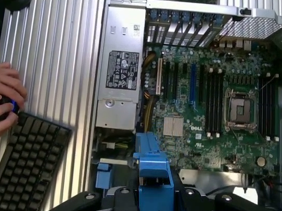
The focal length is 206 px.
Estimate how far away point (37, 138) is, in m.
0.455
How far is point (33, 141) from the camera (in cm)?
45.8
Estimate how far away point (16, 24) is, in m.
0.532
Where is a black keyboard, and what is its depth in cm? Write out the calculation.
Location: (22, 161)
Endpoints: (0, 164), (49, 184)
Size in pixels = √((49 - 0)² + (184 - 164)²) = 53 px
True size ≈ 11.9 cm
Distance = focal length × true size / size in pixels = 206 × 11.9 / 53 = 46.3 cm
